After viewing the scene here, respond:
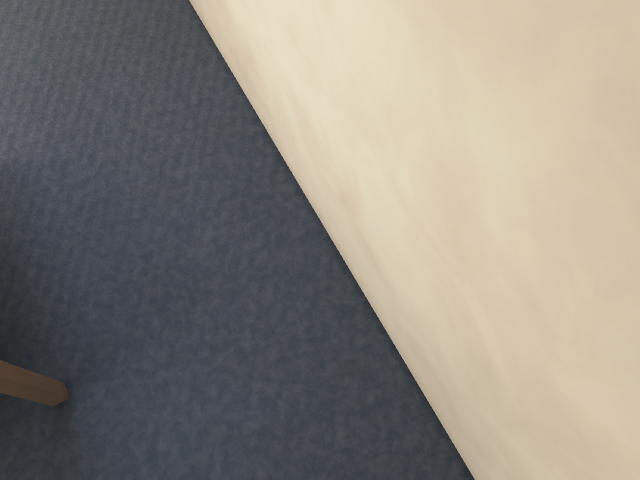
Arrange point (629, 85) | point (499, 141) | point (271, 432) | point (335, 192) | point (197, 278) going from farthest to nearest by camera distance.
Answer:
point (197, 278)
point (271, 432)
point (335, 192)
point (499, 141)
point (629, 85)

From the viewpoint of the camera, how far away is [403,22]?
43.29 inches

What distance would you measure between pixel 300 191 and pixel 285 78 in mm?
773

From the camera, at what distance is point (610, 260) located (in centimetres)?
86.3

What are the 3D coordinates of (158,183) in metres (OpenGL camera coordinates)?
(-0.748, 0.262, -2.816)

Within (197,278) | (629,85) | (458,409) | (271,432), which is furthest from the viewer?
(197,278)

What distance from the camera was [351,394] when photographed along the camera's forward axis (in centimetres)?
246.0

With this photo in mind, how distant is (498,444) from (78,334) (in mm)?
1735

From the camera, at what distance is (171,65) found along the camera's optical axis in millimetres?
3056

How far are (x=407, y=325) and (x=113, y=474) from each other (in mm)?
1284

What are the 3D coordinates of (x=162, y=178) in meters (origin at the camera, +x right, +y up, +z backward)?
(-0.732, 0.286, -2.826)

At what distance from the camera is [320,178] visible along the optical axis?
233.2 centimetres

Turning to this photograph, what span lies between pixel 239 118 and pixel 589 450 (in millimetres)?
2193

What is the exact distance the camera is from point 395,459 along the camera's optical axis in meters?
2.369

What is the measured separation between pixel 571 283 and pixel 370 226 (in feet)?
3.385

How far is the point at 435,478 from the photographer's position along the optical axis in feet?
7.684

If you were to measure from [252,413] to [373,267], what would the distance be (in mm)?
787

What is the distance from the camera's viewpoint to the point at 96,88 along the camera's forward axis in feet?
9.879

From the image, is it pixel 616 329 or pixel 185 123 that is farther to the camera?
pixel 185 123

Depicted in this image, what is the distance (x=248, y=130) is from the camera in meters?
2.913

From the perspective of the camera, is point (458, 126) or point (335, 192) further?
point (335, 192)

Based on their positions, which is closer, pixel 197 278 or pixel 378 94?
pixel 378 94

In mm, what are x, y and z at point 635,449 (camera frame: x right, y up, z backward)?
(548, -364, -1057)
